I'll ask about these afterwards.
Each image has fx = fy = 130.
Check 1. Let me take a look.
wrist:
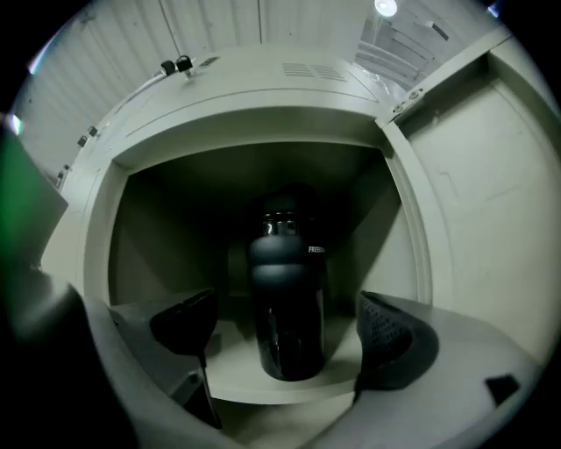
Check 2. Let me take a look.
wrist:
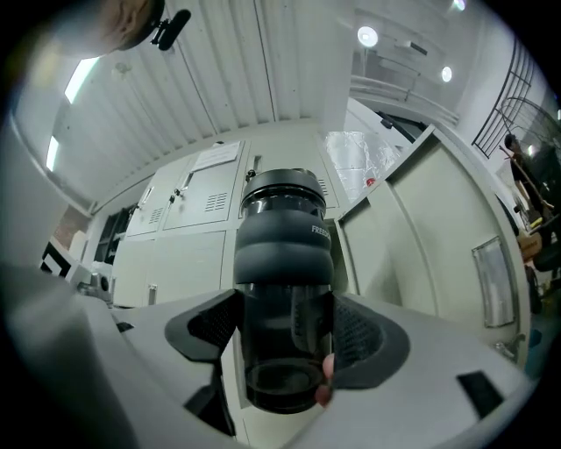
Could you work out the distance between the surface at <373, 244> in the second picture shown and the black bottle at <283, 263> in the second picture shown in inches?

8.0 inches

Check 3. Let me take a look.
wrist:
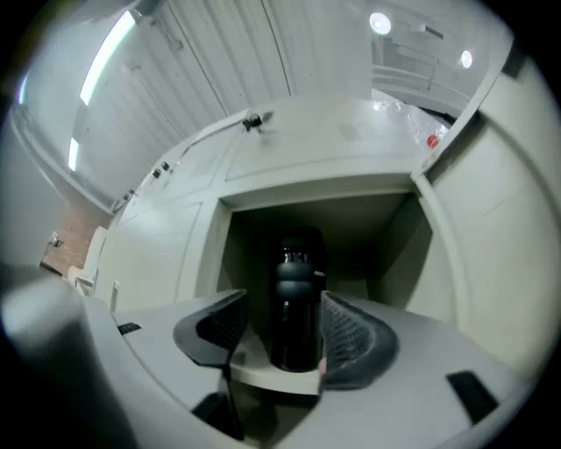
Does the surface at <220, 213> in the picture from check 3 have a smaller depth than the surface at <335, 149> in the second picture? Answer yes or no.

Yes

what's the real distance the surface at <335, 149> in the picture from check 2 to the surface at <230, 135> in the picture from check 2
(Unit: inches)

51.8 inches

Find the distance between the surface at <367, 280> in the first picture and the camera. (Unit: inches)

6.9 inches

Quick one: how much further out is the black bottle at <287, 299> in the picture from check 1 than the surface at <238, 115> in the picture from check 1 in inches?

1.3 inches

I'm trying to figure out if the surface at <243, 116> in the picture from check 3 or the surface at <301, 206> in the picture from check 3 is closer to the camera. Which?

The surface at <301, 206> in the picture from check 3

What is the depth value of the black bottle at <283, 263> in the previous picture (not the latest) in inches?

3.5 inches

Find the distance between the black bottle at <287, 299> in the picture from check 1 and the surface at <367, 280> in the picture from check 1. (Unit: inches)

5.7 inches

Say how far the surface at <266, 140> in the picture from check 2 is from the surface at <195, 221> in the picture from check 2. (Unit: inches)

16.9 inches

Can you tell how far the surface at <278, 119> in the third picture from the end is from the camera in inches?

3.0 inches

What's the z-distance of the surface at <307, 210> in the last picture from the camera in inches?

7.7 inches

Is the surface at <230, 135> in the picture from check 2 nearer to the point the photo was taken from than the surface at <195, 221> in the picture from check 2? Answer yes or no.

No

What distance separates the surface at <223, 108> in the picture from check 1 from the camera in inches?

2.8 inches

